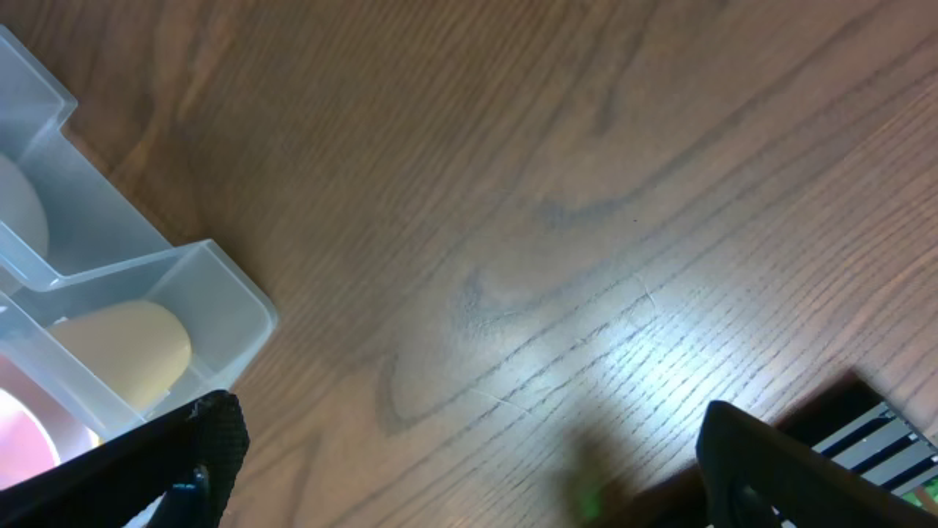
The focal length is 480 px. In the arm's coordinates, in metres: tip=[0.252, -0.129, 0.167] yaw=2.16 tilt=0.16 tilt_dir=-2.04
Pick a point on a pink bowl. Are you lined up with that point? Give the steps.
Pink bowl: pixel (27, 448)
Spot straight below the gripper: (492, 235)
Gap right in the picture ≈ -0.196 m
Gap up in the picture ≈ -0.076 m
Picture right, in the arm's axes = (cos(yaw), sin(yaw)) = (cos(2.16), sin(2.16)) = (-0.556, 0.831)
Picture up, in the arm's axes = (-sin(yaw), cos(yaw)) = (-0.831, -0.556)
Move = gap right × picture right + gap up × picture up = -0.196 × (-0.556, 0.831) + (-0.076) × (-0.831, -0.556) = (0.172, -0.121) m
New position = tip + move = (0.252, -0.129) + (0.172, -0.121) = (0.424, -0.250) m
Length of the move = √(0.172² + (-0.121)²) = 0.210 m
Lined up (within 0.02 m)? 0.210 ≥ 0.02, so no
